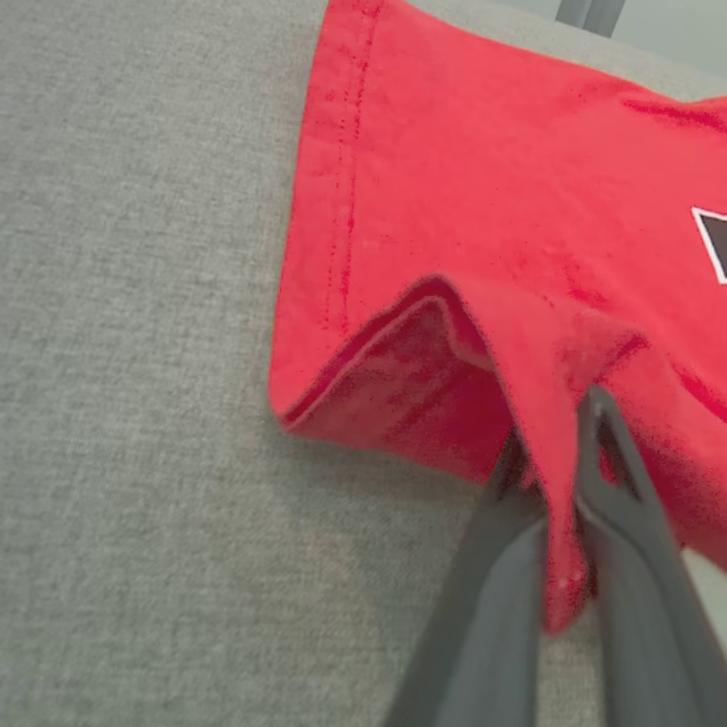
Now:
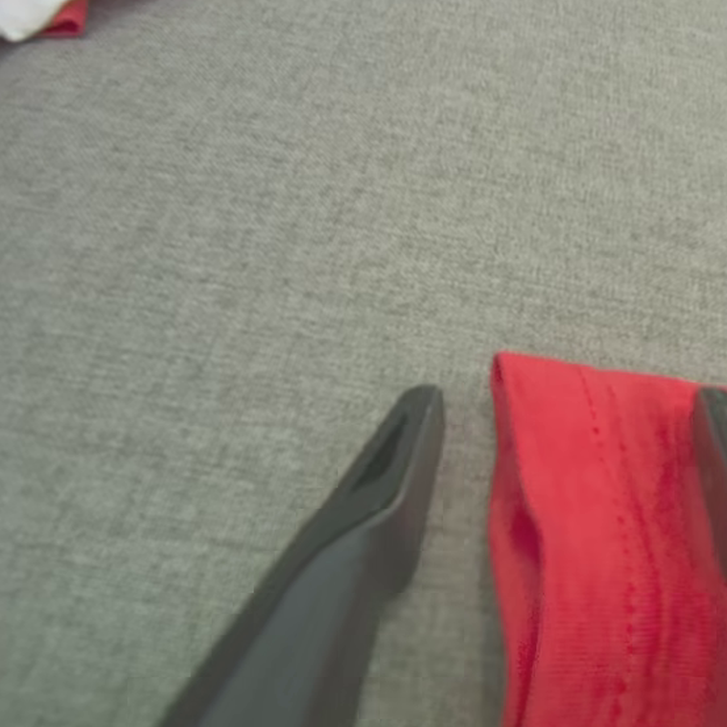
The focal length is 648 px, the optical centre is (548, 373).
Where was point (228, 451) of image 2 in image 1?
[25, 194]
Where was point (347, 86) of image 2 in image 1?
[113, 26]
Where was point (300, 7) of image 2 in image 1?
out of view
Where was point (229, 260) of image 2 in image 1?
[25, 109]
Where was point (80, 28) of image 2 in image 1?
out of view
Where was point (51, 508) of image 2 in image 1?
out of view
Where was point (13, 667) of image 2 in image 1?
out of view
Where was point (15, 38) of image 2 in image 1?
out of view
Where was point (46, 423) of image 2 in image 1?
out of view
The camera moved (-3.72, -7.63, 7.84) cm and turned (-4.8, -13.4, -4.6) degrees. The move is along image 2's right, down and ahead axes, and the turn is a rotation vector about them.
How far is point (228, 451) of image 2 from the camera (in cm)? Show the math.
In image 1: (25, 194)
Lens distortion: too large to triangulate
Depth ≈ 9.3 cm
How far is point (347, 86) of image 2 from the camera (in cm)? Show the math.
In image 1: (113, 26)
Lens distortion: too large to triangulate
Depth ≈ 14.2 cm
